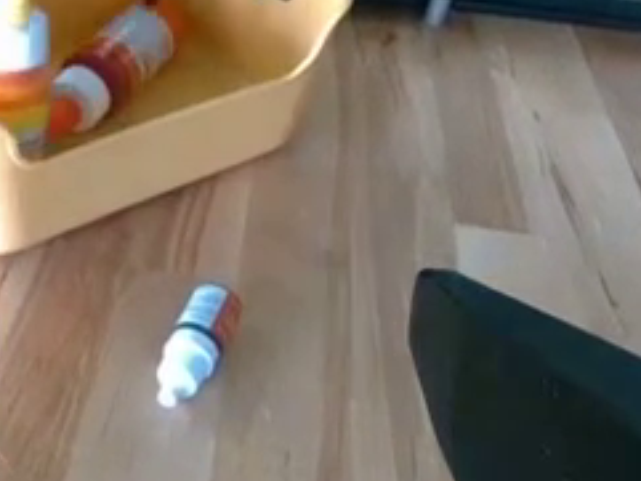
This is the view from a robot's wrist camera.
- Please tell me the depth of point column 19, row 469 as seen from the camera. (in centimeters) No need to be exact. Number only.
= 26
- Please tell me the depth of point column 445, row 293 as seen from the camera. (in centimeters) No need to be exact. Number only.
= 10
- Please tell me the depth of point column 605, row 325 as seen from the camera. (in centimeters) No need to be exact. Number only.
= 36
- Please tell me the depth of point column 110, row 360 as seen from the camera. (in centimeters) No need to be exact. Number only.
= 30
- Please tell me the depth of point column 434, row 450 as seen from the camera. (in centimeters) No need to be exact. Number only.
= 30
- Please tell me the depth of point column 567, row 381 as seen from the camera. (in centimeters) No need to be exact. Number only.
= 8
